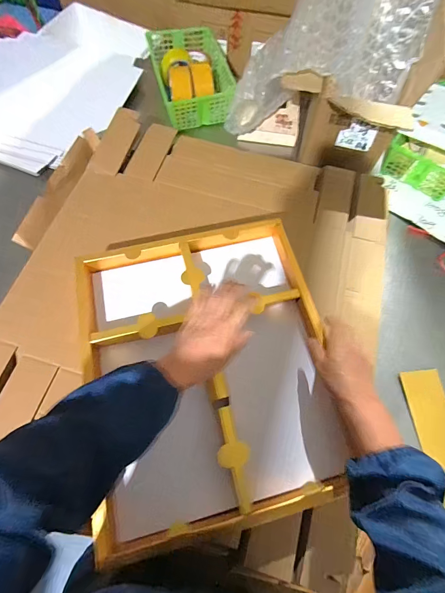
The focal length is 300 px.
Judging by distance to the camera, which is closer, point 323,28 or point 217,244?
point 217,244

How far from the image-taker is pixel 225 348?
0.381 meters

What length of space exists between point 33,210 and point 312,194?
66.8 centimetres

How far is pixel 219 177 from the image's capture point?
74.8 centimetres

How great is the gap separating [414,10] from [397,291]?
63.4cm

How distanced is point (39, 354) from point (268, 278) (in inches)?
18.10

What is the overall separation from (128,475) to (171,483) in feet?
0.255

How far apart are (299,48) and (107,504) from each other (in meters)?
0.914

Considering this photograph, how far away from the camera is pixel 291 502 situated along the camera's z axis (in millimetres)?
398

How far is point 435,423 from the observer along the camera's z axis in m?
0.599

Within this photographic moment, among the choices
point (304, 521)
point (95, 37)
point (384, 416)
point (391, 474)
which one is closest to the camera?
point (391, 474)

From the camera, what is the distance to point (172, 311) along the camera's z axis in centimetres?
53.8

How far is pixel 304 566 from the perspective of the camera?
44.7cm

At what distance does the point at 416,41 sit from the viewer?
674 mm

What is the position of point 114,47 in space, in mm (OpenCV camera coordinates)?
(-422, -976, 1178)

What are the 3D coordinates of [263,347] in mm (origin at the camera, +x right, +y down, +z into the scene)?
(69, 85, 500)

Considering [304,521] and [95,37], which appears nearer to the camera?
[304,521]

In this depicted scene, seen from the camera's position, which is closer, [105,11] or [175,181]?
[175,181]

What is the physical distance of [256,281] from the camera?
566 millimetres

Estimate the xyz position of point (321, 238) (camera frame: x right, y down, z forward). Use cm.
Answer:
(21.8, -12.8, 66.7)

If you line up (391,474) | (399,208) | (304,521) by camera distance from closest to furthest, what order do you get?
(391,474), (304,521), (399,208)

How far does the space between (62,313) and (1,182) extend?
16.50 inches

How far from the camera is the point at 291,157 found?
0.906 m
